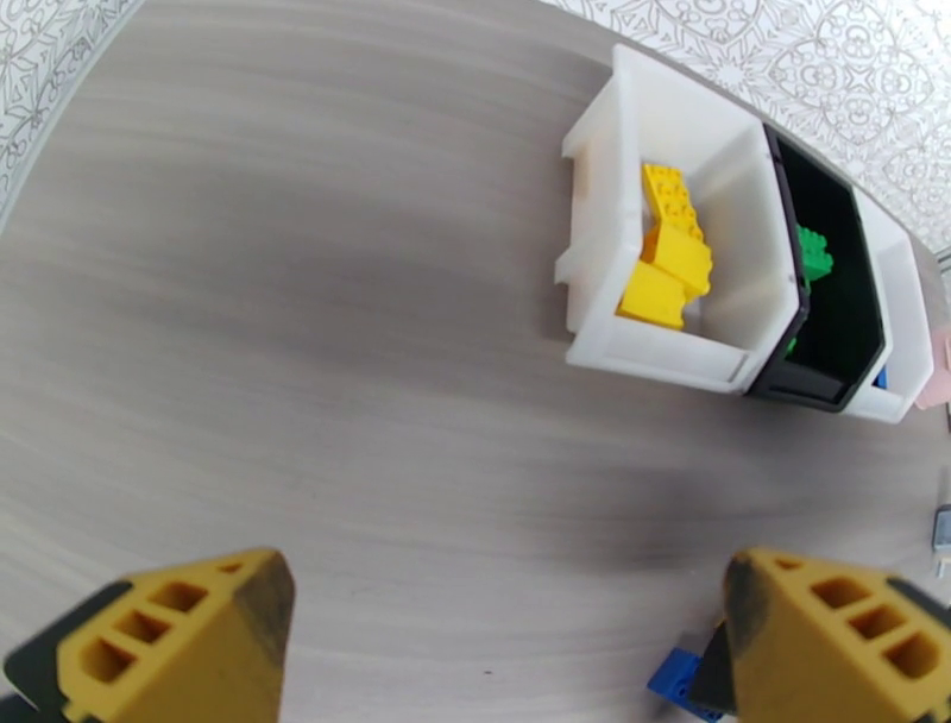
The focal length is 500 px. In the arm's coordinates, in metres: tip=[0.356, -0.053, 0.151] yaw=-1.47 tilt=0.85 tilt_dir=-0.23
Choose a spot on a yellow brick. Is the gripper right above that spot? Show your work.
Yellow brick: pixel (681, 257)
Where the gripper would land: (397, 537)
Offset right in the picture ≈ 0.148 m
Offset up in the picture ≈ 0.152 m
Picture right, in the arm's axes = (cos(yaw), sin(yaw)) = (cos(-1.47), sin(-1.47)) = (0.101, -0.995)
Picture up, in the arm's axes = (-sin(yaw), cos(yaw)) = (0.995, 0.101)
Move = offset right × picture right + offset up × picture up = 0.148 × (0.101, -0.995) + 0.152 × (0.995, 0.101) = (0.166, -0.132) m
New position = tip + move = (0.356, -0.053) + (0.166, -0.132) = (0.522, -0.185) m
Distance to move = √(0.166² + (-0.132)²) = 0.212 m
Lined up (within 0.02 m)? 0.212 ≥ 0.02, so no
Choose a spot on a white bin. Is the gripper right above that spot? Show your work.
White bin: pixel (652, 114)
Where the gripper would land: (397, 537)
Offset right in the picture ≈ 0.136 m
Offset up in the picture ≈ 0.251 m
Picture right, in the arm's axes = (cos(yaw), sin(yaw)) = (cos(-1.47), sin(-1.47)) = (0.101, -0.995)
Picture up, in the arm's axes = (-sin(yaw), cos(yaw)) = (0.995, 0.101)
Move = offset right × picture right + offset up × picture up = 0.136 × (0.101, -0.995) + 0.251 × (0.995, 0.101) = (0.263, -0.110) m
New position = tip + move = (0.356, -0.053) + (0.263, -0.110) = (0.619, -0.163) m
Distance to move = √(0.263² + (-0.110)²) = 0.285 m
Lined up (within 0.02 m)? 0.285 ≥ 0.02, so no
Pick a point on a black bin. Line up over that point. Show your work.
Black bin: pixel (837, 329)
Where the gripper would land: (397, 537)
Offset right in the picture ≈ 0.308 m
Offset up in the picture ≈ 0.127 m
Picture right, in the arm's axes = (cos(yaw), sin(yaw)) = (cos(-1.47), sin(-1.47)) = (0.101, -0.995)
Picture up, in the arm's axes = (-sin(yaw), cos(yaw)) = (0.995, 0.101)
Move = offset right × picture right + offset up × picture up = 0.308 × (0.101, -0.995) + 0.127 × (0.995, 0.101) = (0.157, -0.294) m
New position = tip + move = (0.356, -0.053) + (0.157, -0.294) = (0.513, -0.347) m
Distance to move = √(0.157² + (-0.294)²) = 0.333 m
Lined up already (within 0.02 m)? 0.333 ≥ 0.02, so no
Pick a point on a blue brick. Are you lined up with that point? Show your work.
Blue brick: pixel (672, 681)
Where the gripper would land: (397, 537)
Offset right in the picture ≈ 0.151 m
Offset up in the picture ≈ -0.098 m
Picture right, in the arm's axes = (cos(yaw), sin(yaw)) = (cos(-1.47), sin(-1.47)) = (0.101, -0.995)
Picture up, in the arm's axes = (-sin(yaw), cos(yaw)) = (0.995, 0.101)
Move = offset right × picture right + offset up × picture up = 0.151 × (0.101, -0.995) + (-0.098) × (0.995, 0.101) = (-0.082, -0.160) m
New position = tip + move = (0.356, -0.053) + (-0.082, -0.160) = (0.274, -0.213) m
Distance to move = √((-0.082)² + (-0.160)²) = 0.180 m
Lined up (within 0.02 m)? 0.180 ≥ 0.02, so no
